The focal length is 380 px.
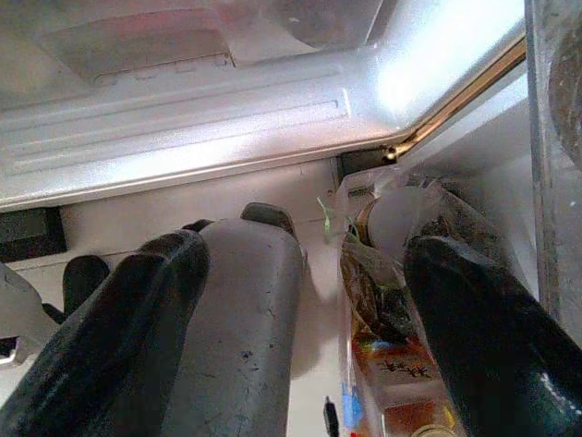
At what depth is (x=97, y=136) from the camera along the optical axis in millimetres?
476

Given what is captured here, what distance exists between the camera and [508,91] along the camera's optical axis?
0.199 m

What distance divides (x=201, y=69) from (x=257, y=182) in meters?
0.184

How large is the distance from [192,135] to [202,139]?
1.4cm

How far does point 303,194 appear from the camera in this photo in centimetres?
58.7

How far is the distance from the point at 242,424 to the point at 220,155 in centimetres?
41.0

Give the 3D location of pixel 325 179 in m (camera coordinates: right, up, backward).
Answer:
(0.054, 0.061, -0.585)

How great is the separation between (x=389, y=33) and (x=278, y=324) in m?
0.429

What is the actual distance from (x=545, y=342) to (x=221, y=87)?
479 millimetres

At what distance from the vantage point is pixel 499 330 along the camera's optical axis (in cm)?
6.6

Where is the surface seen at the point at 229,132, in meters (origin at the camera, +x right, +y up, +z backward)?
(-0.078, 0.109, -0.474)

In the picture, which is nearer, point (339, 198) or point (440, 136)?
point (440, 136)

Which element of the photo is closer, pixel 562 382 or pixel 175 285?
pixel 562 382

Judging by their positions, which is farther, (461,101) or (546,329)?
(461,101)

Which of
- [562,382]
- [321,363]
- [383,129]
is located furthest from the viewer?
[321,363]

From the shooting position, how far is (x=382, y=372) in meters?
0.299

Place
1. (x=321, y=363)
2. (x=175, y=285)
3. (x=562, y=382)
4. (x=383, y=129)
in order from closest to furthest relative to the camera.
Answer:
(x=562, y=382) → (x=175, y=285) → (x=383, y=129) → (x=321, y=363)

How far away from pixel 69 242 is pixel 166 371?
616 millimetres

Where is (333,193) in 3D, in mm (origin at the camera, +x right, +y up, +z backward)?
(66, 39, -587)

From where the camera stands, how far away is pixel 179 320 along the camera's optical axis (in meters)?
0.083

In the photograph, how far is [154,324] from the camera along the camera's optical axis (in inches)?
2.67

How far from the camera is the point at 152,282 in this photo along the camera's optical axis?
71mm

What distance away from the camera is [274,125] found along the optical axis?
47.4 cm
